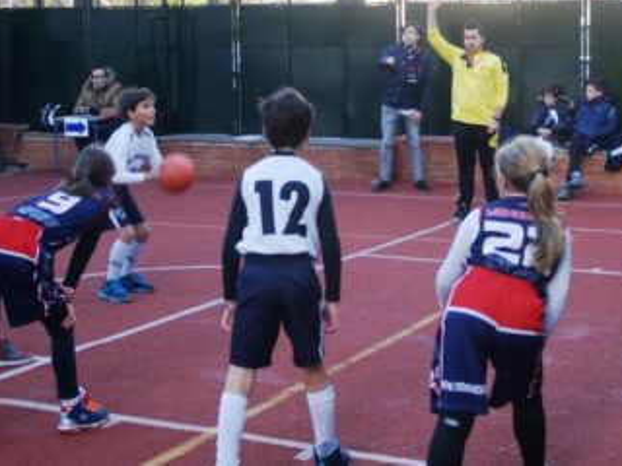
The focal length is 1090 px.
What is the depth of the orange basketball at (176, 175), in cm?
727.7
